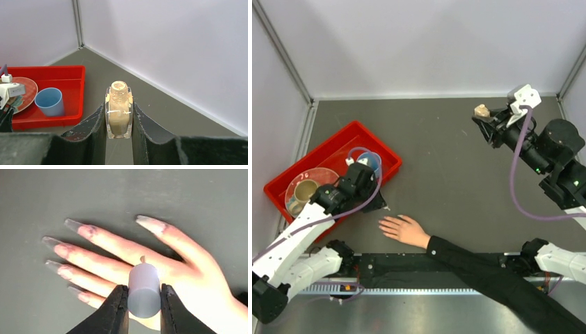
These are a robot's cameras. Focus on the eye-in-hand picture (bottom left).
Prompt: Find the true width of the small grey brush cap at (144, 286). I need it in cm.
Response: Roughly 1.3 centimeters

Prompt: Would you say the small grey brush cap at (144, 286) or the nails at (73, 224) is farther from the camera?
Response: The nails

